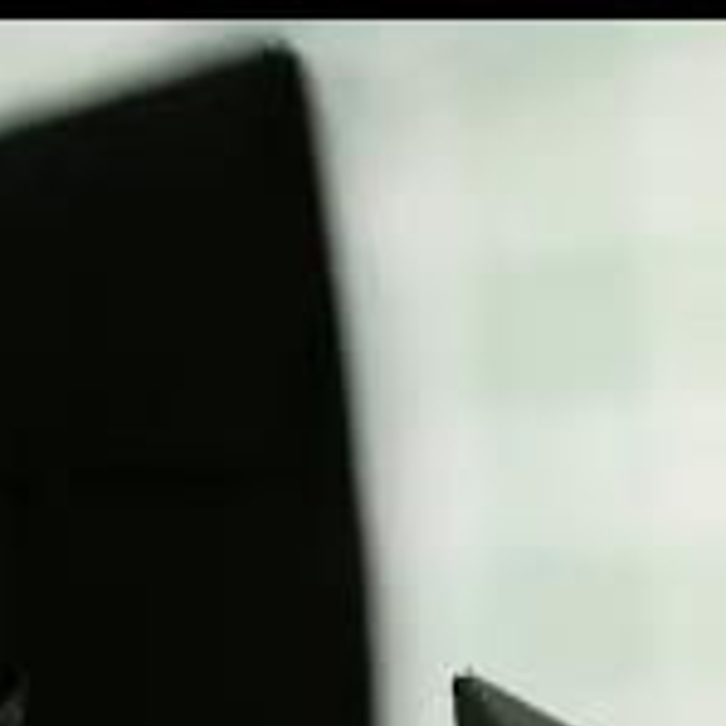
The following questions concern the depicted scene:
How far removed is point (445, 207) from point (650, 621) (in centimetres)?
11.5

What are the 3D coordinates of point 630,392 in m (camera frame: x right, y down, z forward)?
(0.064, 0.007, 0.278)

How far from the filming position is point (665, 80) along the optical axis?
0.267m

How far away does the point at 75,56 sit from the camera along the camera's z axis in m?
0.324

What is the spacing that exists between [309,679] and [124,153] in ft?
0.529

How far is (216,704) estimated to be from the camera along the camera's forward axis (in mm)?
334

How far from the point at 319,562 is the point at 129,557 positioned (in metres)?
0.064

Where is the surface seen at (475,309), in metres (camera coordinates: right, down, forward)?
(0.028, -0.013, 0.290)

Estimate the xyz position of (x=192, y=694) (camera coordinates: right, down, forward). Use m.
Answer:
(-0.052, 0.103, 0.336)

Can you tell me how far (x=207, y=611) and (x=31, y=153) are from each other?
147mm

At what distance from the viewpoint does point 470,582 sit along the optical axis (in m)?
0.299

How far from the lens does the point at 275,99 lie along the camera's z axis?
30.2cm

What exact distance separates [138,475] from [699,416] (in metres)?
0.158

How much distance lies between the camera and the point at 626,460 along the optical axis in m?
0.280

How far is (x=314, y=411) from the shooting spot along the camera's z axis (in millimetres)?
309

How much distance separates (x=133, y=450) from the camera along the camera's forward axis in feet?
1.085

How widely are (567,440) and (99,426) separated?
0.139 m

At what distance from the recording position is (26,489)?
34.7cm
